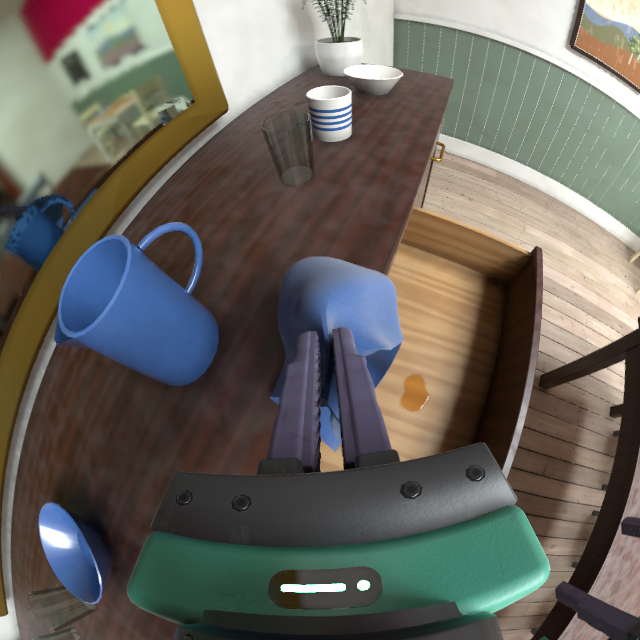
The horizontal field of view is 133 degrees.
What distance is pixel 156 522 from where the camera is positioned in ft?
0.142

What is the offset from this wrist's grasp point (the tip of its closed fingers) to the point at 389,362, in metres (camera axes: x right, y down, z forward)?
(0.063, 0.028, 0.091)

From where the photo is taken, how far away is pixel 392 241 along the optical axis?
0.349 meters

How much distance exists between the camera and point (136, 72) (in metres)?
0.241

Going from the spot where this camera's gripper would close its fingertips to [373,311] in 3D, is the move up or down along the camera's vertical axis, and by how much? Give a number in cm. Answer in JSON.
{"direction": "up", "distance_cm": 2.0}

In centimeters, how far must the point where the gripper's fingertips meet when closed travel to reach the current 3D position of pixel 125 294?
15.6

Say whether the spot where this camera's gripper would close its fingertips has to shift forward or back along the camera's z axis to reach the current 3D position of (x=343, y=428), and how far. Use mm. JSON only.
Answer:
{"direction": "back", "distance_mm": 83}

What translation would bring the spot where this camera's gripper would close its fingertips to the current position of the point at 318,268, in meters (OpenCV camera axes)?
(-0.005, -0.055, 0.054)

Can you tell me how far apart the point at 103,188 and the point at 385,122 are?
56.1cm

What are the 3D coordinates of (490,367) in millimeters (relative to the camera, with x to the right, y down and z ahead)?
(320, 89, 445)

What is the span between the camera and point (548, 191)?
1.608m

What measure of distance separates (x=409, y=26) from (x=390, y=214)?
202.4 cm

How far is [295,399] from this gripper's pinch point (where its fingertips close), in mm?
69

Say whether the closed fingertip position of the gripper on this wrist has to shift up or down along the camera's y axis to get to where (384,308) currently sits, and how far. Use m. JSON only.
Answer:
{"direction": "up", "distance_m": 0.022}

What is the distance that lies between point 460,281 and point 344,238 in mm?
306

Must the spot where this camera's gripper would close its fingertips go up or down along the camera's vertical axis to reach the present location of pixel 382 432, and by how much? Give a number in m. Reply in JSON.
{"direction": "down", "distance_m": 0.021}

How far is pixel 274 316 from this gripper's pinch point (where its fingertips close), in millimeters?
168

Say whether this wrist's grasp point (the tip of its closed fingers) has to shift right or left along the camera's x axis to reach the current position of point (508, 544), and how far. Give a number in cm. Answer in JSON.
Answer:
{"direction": "right", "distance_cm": 3.0}

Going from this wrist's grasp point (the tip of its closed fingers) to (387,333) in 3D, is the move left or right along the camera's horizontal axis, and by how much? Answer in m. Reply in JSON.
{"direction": "right", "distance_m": 0.049}

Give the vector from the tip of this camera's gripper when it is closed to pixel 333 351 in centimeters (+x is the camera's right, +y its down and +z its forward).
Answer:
(0.3, 0.3, -2.6)
